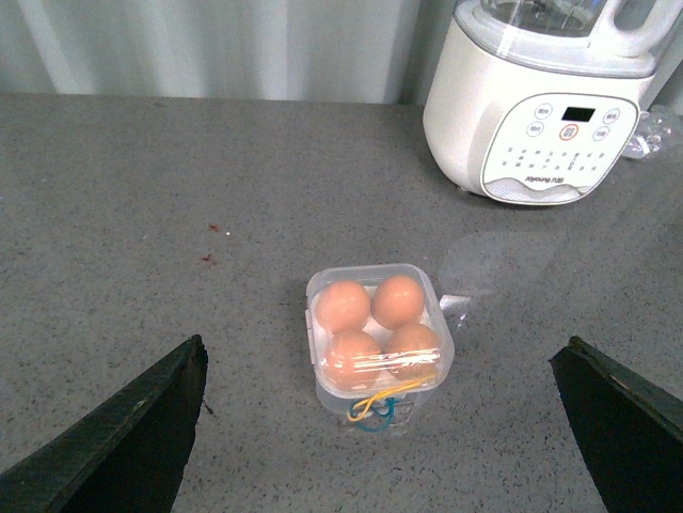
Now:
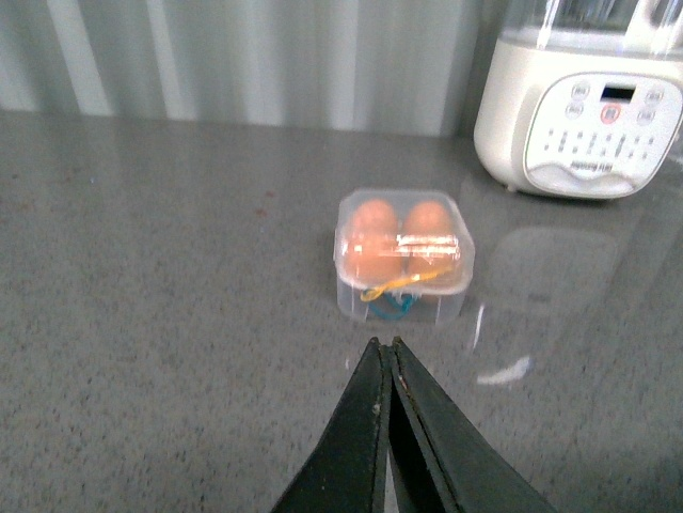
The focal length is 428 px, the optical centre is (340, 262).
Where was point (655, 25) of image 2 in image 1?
[619, 29]
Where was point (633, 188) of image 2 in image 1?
[580, 195]
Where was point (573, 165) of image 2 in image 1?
[528, 178]
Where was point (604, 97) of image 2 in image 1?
[565, 117]
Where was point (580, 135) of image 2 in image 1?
[537, 152]
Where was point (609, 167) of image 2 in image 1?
[561, 179]
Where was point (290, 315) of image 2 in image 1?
[272, 421]
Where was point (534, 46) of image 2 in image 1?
[496, 52]
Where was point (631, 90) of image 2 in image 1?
[591, 110]
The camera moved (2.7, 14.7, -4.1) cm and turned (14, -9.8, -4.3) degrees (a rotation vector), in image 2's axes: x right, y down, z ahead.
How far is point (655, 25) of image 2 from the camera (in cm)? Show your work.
Same point in image 1: (619, 29)
Lens distortion: small
With the camera's turn undone = (619, 29) rotated by (-14, 9.8, 4.3) degrees = (717, 154)
Shift in y = 154 − 25 = 129 px
Pixels from centre = 154 − 262 = -108 px
Depth = (focal length × move down − pixels from centre × move ahead) ÷ shift = (428 × 14.7 − (-108) × (-4.1)) ÷ 129 = (6291.6 − 442.8) ÷ 129 = 5848.8 ÷ 129 = 45.3 cm
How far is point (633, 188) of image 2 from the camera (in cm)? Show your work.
Same point in image 1: (580, 195)
Lens distortion: small
With the camera's turn undone = (580, 195) rotated by (-14, 9.8, 4.3) degrees = (688, 322)
Shift in y = 322 − 188 = 134 px
Pixels from centre = 322 − 262 = 60 px
Depth = (focal length × move down − pixels from centre × move ahead) ÷ shift = (428 × 14.7 − 60 × (-4.1)) ÷ 134 = (6291.6 − (-246)) ÷ 134 = 6537.6 ÷ 134 = 48.8 cm
